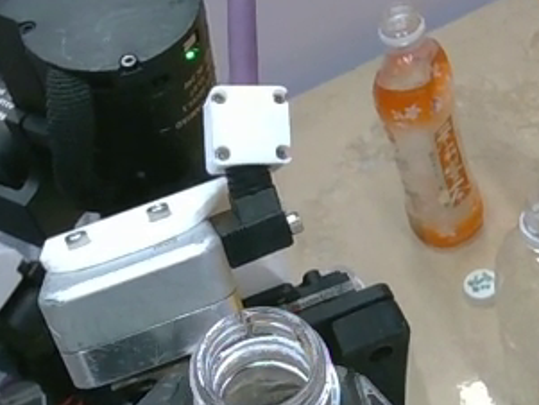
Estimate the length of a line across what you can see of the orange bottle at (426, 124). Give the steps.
Physical size: about 4.8 cm
Edge pixels: (387, 134), (452, 119)
Size in the image = sqrt((452 - 387)^2 + (134 - 119)^2) = 67 px
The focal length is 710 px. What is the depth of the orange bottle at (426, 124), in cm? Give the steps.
Distance from the camera = focal length * physical size / size in the image = 710 * 4.8 / 67 = 50.9 cm
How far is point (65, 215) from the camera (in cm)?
28.0
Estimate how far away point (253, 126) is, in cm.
15.9
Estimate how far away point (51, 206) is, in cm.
27.5
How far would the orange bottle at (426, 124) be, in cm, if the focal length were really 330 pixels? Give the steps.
Distance from the camera = focal length * physical size / size in the image = 330 * 4.8 / 67 = 23.6 cm
